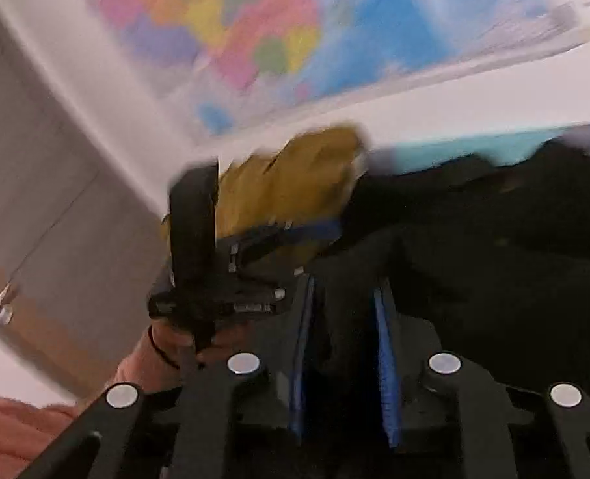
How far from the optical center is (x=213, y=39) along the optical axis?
0.580 metres

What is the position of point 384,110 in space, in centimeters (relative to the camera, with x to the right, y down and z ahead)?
(11.9, -17.3, 51.0)

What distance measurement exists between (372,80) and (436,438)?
47.1cm

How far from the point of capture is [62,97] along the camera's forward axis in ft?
4.476

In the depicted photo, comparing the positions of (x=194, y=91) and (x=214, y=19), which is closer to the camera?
(x=214, y=19)

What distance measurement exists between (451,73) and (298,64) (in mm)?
225

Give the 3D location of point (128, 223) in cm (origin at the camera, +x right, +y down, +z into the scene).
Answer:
(-73.4, -5.4, 166.0)

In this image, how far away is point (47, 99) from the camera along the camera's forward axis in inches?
53.64

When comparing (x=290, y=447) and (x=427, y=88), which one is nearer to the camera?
(x=290, y=447)

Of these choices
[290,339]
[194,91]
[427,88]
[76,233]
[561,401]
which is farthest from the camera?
[76,233]

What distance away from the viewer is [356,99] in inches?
20.41

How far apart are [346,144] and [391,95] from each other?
0.383 feet

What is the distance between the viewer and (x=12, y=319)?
1400mm

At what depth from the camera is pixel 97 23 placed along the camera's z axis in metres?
0.737

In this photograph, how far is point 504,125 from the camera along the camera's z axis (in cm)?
40.9

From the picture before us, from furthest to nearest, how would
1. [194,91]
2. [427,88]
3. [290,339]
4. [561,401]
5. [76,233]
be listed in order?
[76,233] > [194,91] > [427,88] > [290,339] > [561,401]

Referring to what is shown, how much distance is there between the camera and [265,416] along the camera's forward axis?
0.076 meters

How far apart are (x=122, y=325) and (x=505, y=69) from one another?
1.797 metres

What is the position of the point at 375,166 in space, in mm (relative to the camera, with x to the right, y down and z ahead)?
(117, -107, 574)

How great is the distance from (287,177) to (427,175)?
0.192 metres

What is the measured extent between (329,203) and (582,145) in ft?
1.066

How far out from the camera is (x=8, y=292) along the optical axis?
1.386 m
